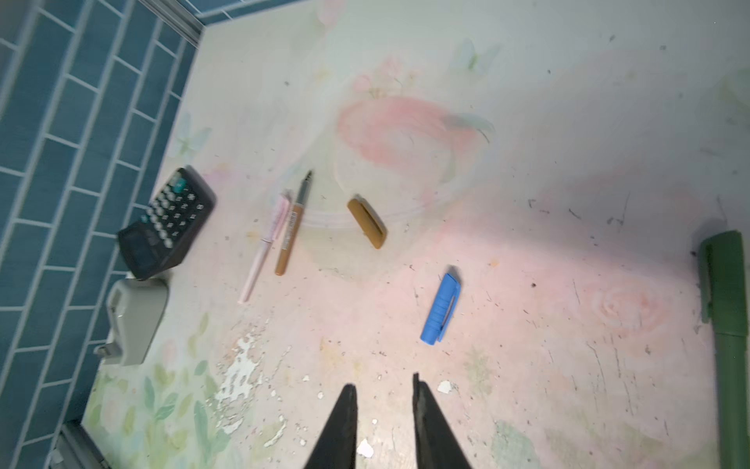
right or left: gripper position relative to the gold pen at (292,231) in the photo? right
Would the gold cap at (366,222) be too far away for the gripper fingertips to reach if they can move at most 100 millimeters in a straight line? Yes
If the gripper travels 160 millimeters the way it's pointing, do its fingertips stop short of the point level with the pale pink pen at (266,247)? Yes
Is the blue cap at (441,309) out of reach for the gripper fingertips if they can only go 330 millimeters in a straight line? No
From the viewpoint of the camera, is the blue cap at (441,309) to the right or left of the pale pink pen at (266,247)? right
